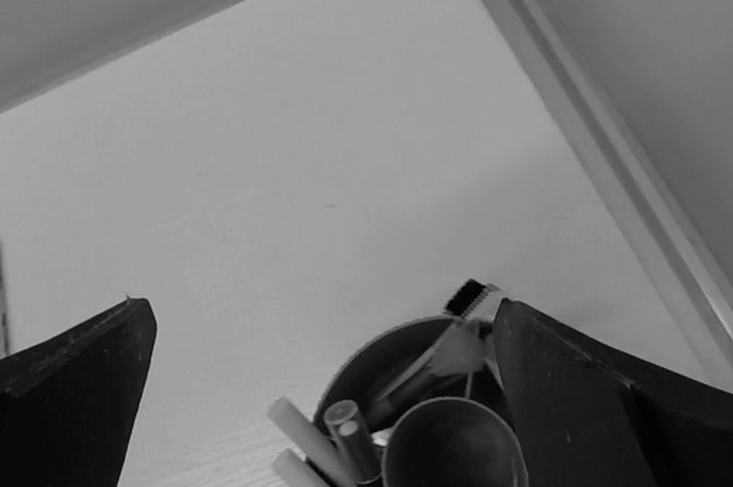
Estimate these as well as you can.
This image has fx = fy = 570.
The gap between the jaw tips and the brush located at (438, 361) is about 6 inches.
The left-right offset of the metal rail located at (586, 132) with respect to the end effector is 8 inches to the right.
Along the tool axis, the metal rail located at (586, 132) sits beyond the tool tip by 10 inches.
